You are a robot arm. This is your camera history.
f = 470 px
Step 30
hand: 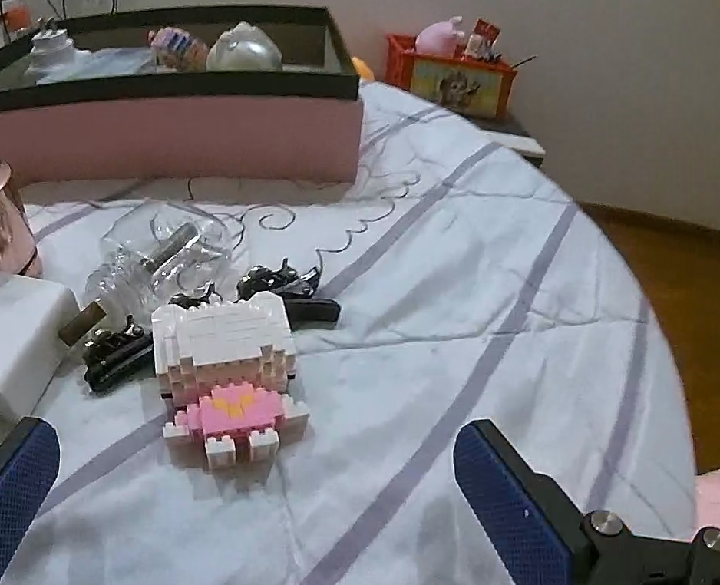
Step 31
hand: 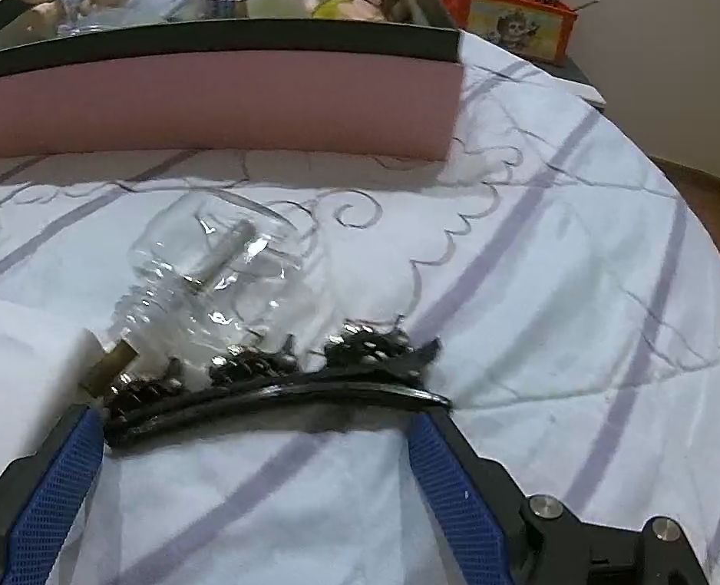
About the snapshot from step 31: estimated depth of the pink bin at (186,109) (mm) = 176
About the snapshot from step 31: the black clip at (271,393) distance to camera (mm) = 116
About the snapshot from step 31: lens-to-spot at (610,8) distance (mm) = 1103
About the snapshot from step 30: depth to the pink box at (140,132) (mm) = 214
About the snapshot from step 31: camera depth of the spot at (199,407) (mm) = 112
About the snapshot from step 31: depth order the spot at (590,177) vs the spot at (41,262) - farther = spot at (590,177)
